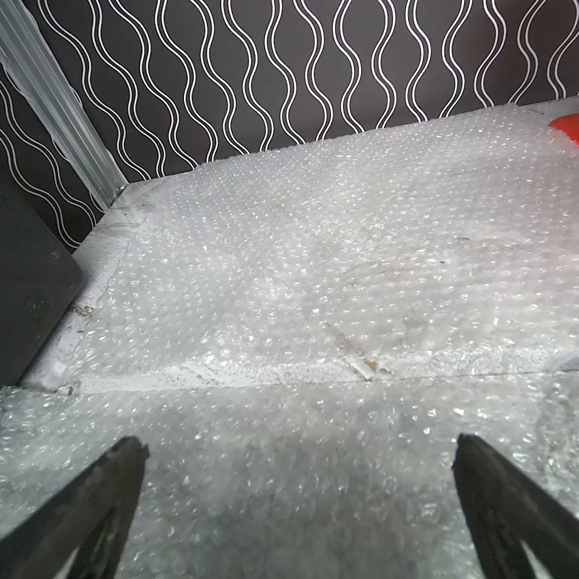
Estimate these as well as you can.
Along the gripper's pointing direction, would the bubble wrap at pixel 298,481 lie beyond a 6.9 centimetres advance? Yes or no?
Answer: No
Where does the bubble wrap at pixel 298,481 lie vertically with respect to the gripper's line of approach, according to the wrist camera?
Answer: Down 6.3 centimetres
